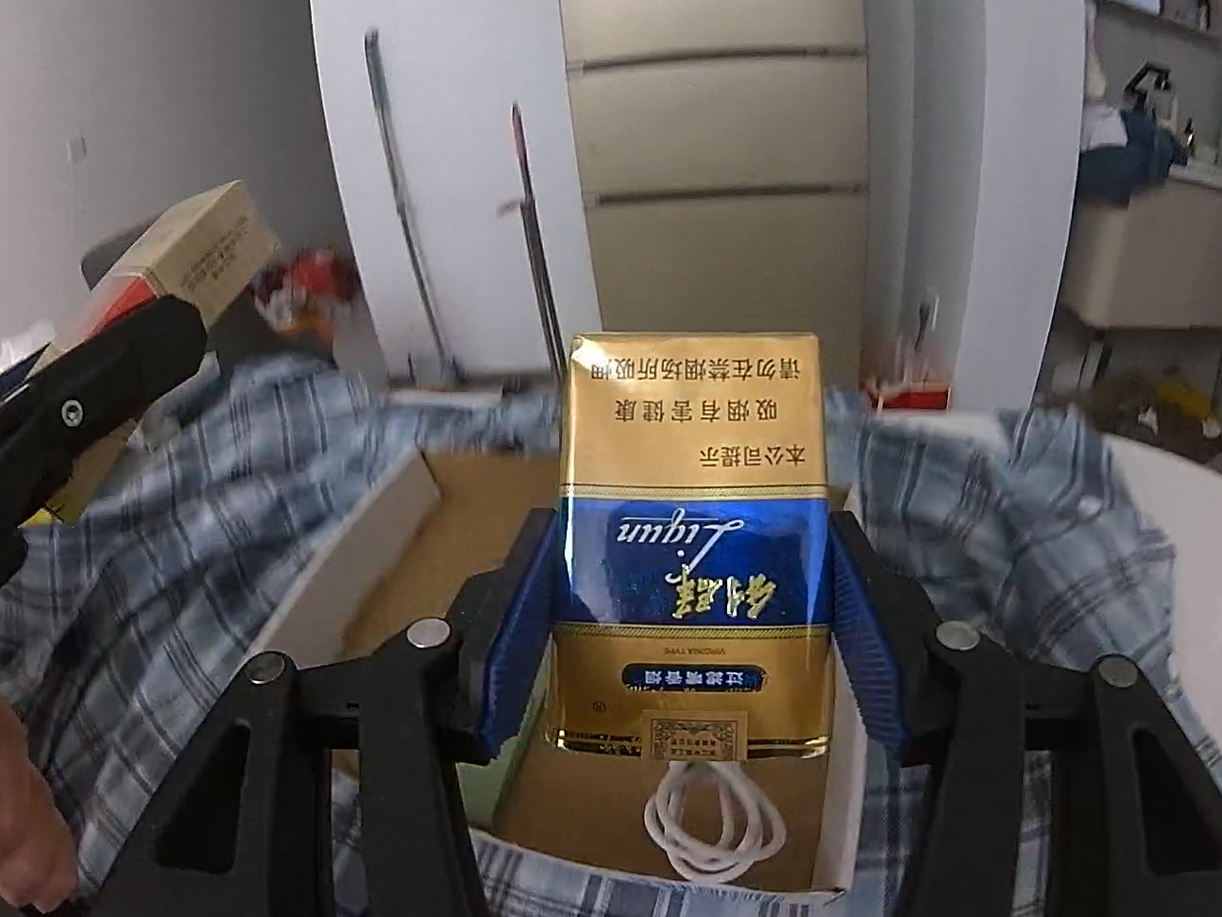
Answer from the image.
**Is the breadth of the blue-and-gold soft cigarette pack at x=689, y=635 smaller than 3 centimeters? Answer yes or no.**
No.

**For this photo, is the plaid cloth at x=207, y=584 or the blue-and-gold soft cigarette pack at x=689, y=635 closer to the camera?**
The blue-and-gold soft cigarette pack.

